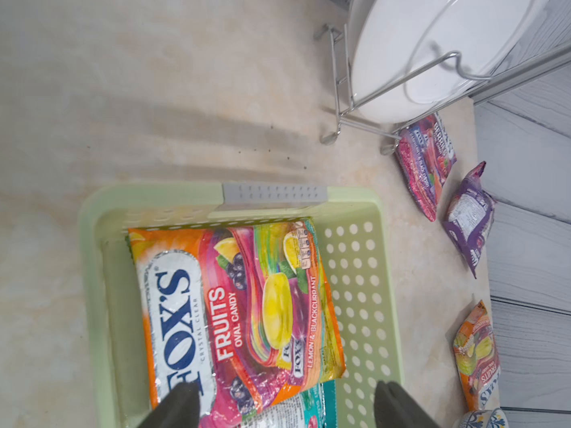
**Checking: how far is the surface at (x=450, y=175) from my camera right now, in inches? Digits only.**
20.3

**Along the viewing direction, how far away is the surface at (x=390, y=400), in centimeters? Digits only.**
7.7

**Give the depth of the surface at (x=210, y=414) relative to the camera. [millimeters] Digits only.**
159

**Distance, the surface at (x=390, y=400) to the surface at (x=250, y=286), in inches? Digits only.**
5.0

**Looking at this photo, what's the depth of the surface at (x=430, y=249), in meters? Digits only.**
0.447

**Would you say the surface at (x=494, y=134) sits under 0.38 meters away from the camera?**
no

